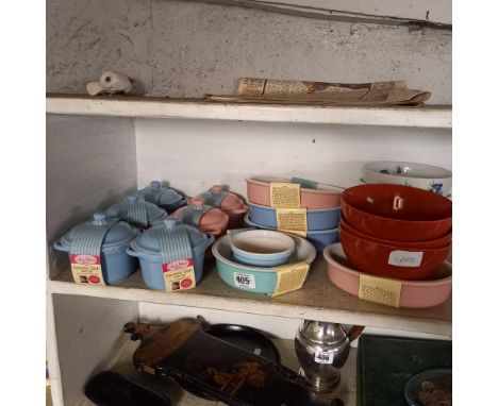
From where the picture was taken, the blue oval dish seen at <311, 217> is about 42.6 in away.
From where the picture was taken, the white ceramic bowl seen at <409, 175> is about 44.2 in away.
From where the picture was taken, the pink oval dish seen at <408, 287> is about 36.2 in away.
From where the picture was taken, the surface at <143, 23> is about 46.9 in away.
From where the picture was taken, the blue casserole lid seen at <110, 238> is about 39.1 in away.
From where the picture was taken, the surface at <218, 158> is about 49.0 in away.
